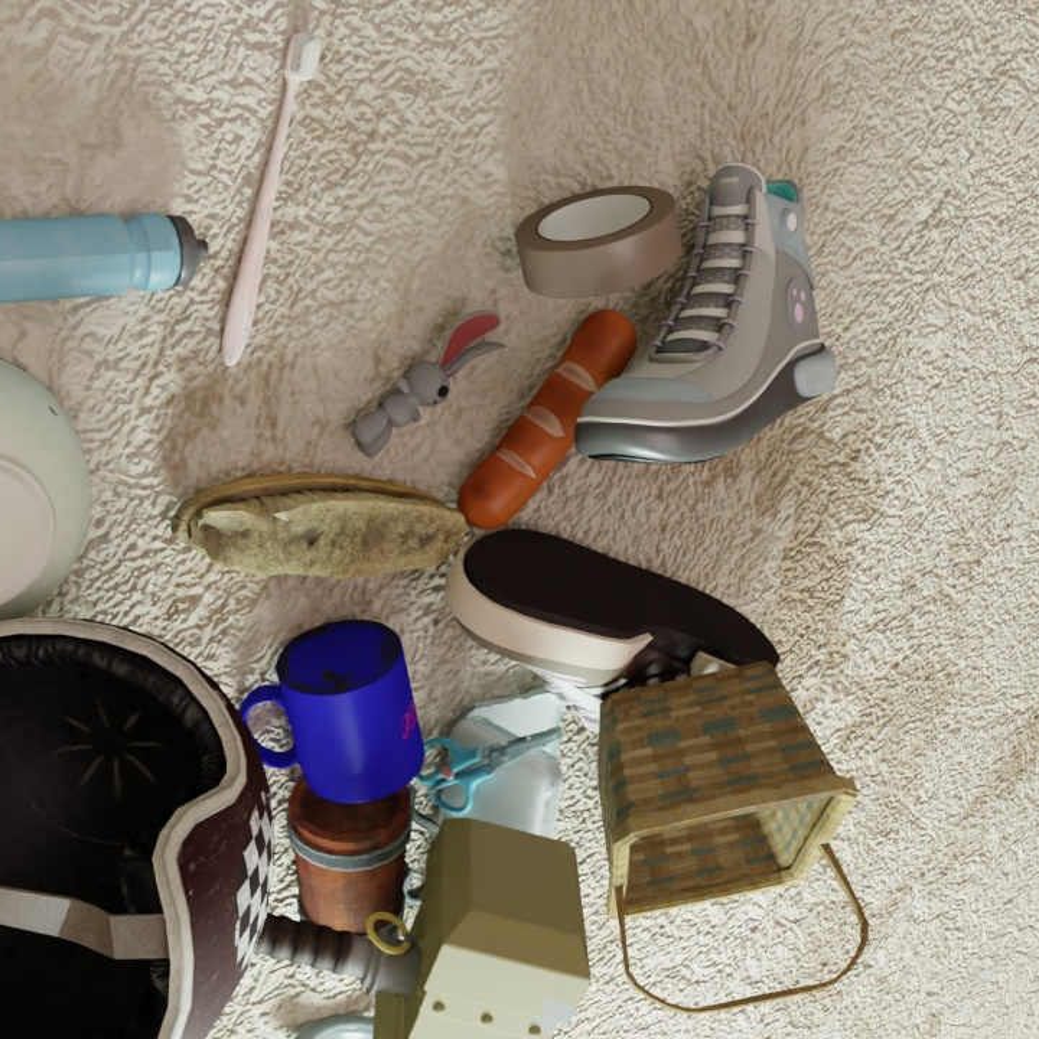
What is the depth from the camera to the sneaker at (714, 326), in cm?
81.2
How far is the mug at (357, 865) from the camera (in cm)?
88.2
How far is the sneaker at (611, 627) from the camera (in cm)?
90.2
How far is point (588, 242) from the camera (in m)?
0.766
